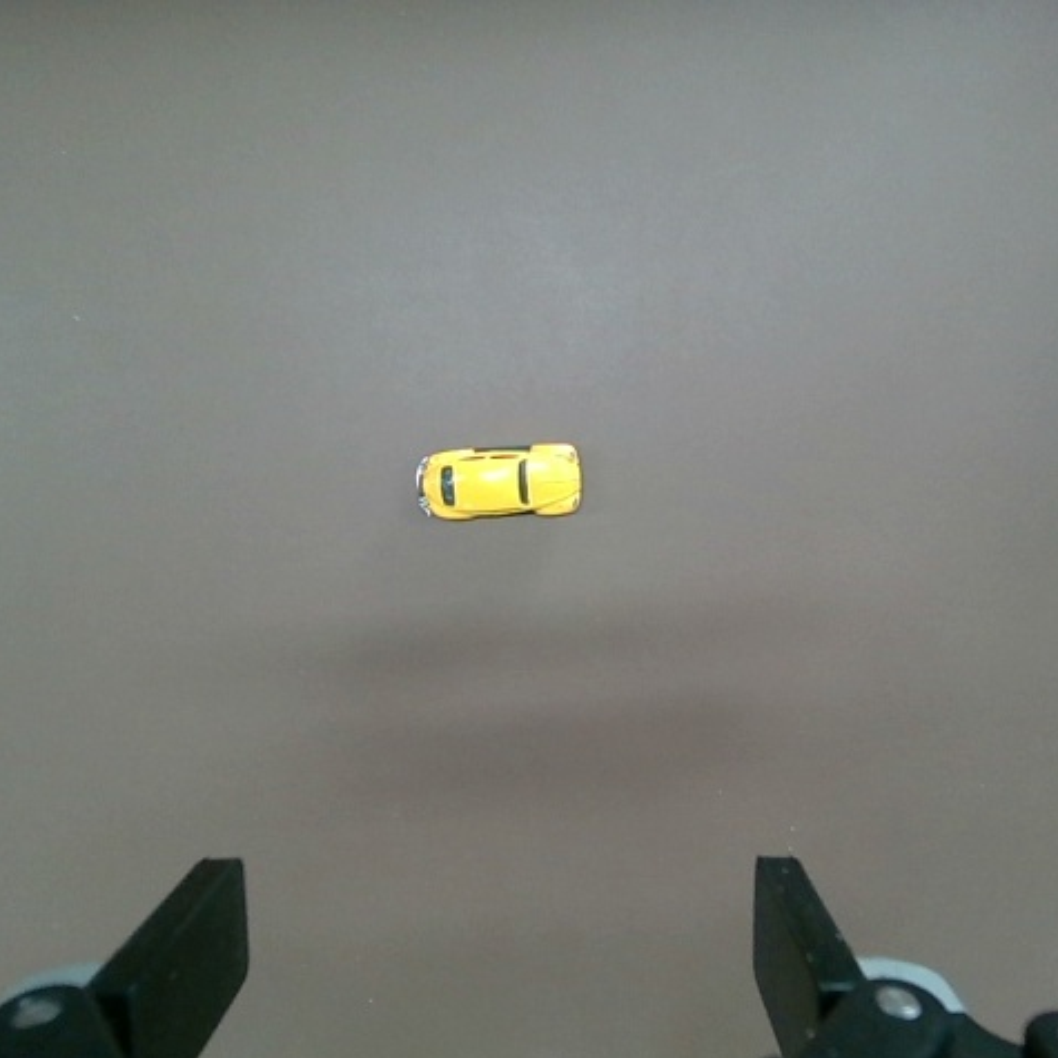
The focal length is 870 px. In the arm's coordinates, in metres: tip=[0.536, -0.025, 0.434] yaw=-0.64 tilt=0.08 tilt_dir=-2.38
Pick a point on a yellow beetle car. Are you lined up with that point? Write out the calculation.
Yellow beetle car: at (493, 479)
Going straight down, the gripper lands at: (550, 528)
Gap right in the picture ≈ -0.036 m
Gap up in the picture ≈ 0.037 m
Picture right, in the arm's axes = (cos(yaw), sin(yaw)) = (cos(-0.64), sin(-0.64)) = (0.802, -0.597)
Picture up, in the arm's axes = (-sin(yaw), cos(yaw)) = (0.597, 0.802)
Move = gap right * picture right + gap up * picture up = -0.036 * (0.802, -0.597) + 0.037 * (0.597, 0.802) = (-0.007, 0.051) m
New position = tip + move = (0.536, -0.025) + (-0.007, 0.051) = (0.529, 0.026) m
Distance to move = sqrt((-0.007)^2 + 0.051^2) = 0.051 m
Lined up (within 0.02 m)? 0.051 >= 0.02, so no
